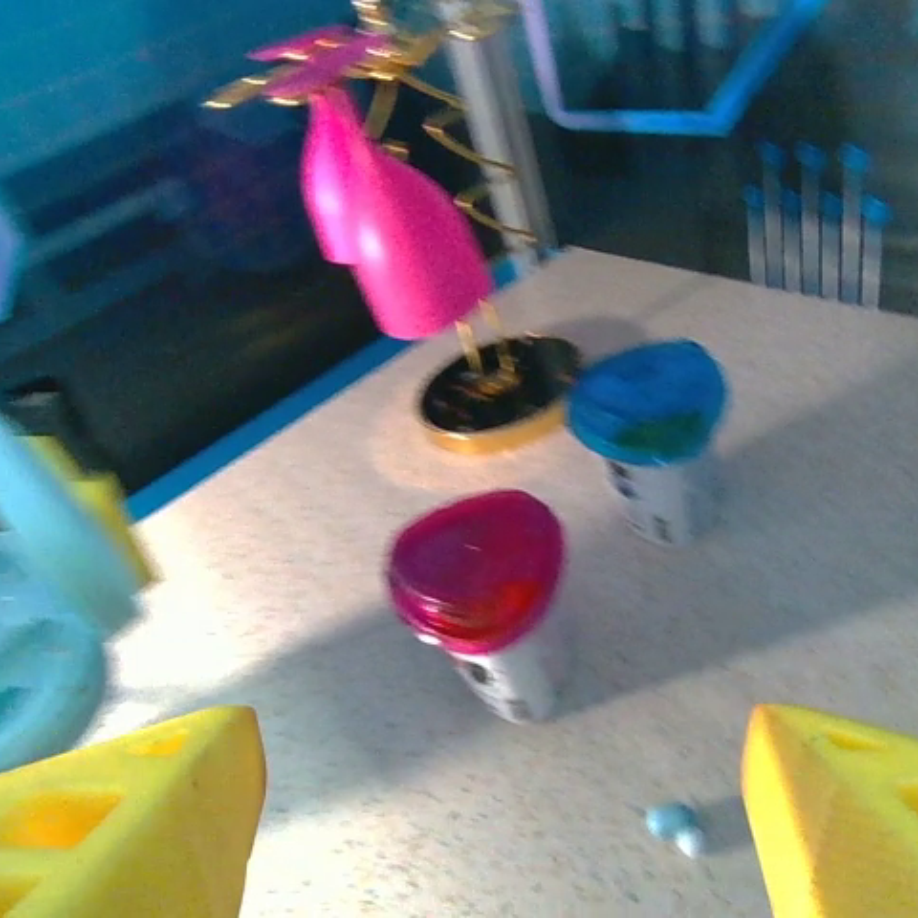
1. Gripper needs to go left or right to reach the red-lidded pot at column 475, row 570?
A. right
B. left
B
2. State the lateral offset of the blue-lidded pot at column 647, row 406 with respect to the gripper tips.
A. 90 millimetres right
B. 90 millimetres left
A
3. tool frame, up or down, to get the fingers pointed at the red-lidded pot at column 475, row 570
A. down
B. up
A
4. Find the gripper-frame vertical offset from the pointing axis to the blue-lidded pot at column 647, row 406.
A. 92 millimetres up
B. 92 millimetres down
B
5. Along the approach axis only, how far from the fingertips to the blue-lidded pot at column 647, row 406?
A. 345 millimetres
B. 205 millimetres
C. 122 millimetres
A
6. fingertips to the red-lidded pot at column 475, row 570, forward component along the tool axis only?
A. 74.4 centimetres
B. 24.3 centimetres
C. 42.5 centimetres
B
